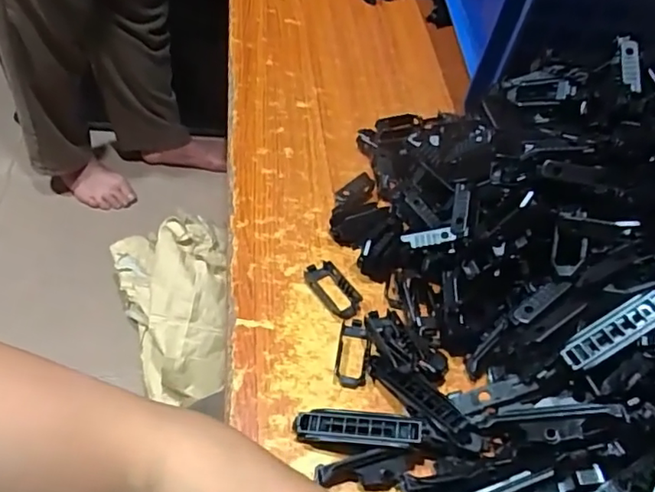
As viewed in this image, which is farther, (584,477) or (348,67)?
(348,67)

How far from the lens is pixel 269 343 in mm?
392

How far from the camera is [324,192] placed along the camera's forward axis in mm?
487

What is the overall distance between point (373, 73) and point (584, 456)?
424mm

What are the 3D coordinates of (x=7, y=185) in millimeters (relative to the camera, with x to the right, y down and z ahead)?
(-665, -126, 1184)

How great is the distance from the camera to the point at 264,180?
0.495 m

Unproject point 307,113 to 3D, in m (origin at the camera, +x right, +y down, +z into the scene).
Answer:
(-0.020, -0.130, 0.555)

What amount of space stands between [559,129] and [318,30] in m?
0.359

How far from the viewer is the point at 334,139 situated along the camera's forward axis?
0.536m

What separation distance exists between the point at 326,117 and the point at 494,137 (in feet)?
0.604

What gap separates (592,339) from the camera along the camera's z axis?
332mm

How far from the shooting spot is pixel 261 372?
37.7 cm

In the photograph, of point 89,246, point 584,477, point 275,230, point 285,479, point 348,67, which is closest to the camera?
point 285,479

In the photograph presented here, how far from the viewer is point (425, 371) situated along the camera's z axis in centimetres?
37.6

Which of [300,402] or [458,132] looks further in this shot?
[458,132]

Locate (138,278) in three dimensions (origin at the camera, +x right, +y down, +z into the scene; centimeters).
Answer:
(-32.8, 5.6, 98.6)

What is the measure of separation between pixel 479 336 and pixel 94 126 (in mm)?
1140

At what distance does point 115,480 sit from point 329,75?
478 millimetres

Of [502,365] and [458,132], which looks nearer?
[502,365]

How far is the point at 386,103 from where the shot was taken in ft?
1.863

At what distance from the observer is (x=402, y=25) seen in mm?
678

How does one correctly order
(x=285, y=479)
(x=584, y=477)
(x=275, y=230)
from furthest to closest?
(x=275, y=230), (x=584, y=477), (x=285, y=479)

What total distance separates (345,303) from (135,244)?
27.95 inches
